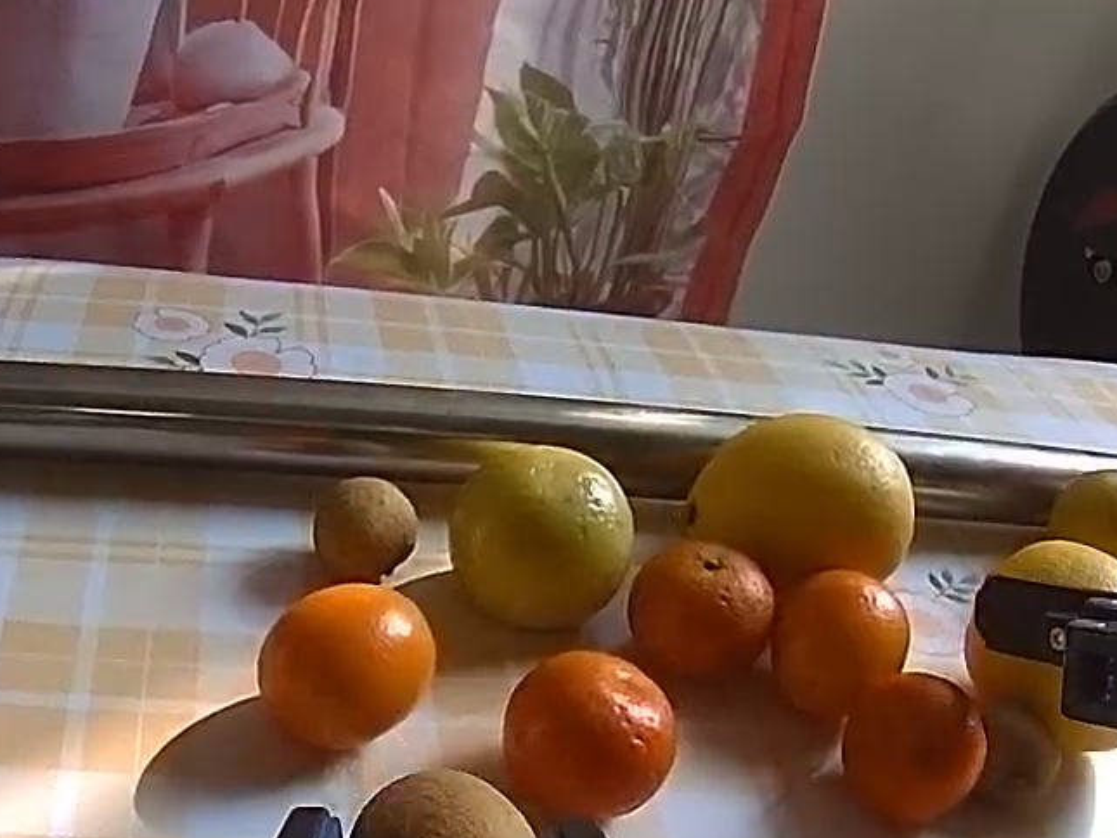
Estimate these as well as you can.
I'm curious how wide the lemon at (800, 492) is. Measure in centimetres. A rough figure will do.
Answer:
6 cm wide.
